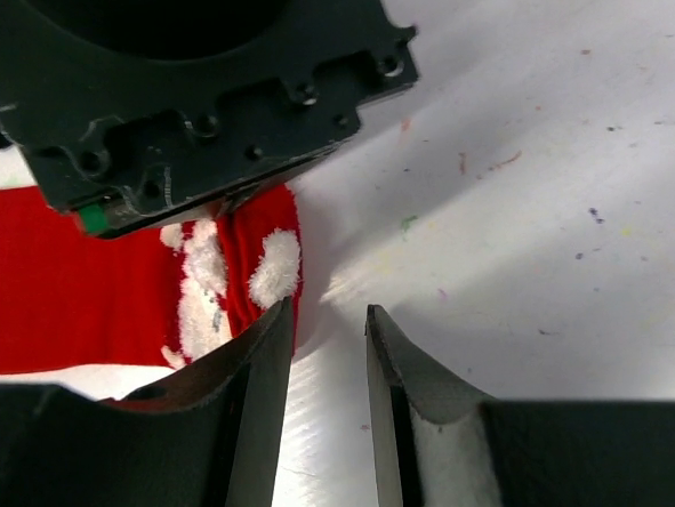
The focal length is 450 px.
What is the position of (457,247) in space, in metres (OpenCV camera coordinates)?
(0.046, -0.002, 0.169)

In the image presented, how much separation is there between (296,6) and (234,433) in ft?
0.26

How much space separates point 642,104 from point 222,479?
0.19 meters

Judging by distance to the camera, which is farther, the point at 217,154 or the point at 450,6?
the point at 450,6

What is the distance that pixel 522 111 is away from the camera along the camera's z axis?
0.17 metres

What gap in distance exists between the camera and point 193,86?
0.264ft

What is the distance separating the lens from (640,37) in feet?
0.54

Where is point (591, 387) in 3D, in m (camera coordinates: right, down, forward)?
(0.091, 0.048, 0.156)

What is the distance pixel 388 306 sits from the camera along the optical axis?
171 millimetres

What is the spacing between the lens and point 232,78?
8.3cm

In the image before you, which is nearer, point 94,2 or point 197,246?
point 94,2

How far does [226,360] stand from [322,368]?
85 mm

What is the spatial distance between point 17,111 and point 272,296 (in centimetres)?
10.3

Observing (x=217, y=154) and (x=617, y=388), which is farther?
(x=617, y=388)

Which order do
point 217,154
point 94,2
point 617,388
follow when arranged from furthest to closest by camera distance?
1. point 617,388
2. point 217,154
3. point 94,2

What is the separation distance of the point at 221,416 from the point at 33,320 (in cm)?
16.8

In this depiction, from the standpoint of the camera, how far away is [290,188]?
0.18 metres

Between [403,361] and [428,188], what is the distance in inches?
3.78

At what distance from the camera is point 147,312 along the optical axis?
0.18 m

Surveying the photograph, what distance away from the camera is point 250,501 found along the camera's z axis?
83 mm

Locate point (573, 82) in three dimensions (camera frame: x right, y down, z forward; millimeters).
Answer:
(90, -65, 168)

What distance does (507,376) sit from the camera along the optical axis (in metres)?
0.16

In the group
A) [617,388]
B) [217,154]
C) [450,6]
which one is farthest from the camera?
[450,6]
